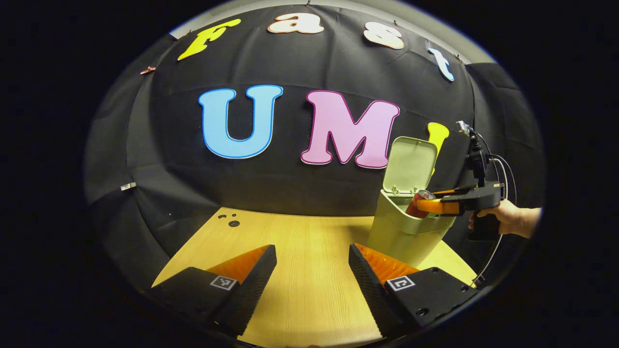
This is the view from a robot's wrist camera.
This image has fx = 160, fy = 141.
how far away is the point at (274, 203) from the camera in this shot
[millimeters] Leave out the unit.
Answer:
645
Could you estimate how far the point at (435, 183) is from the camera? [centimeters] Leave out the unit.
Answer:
64.8
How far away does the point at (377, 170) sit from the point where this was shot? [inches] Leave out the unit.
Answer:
23.8
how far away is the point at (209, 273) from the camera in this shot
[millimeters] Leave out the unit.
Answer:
66
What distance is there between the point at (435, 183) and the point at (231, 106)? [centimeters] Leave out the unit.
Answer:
104.1
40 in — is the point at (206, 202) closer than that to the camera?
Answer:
yes
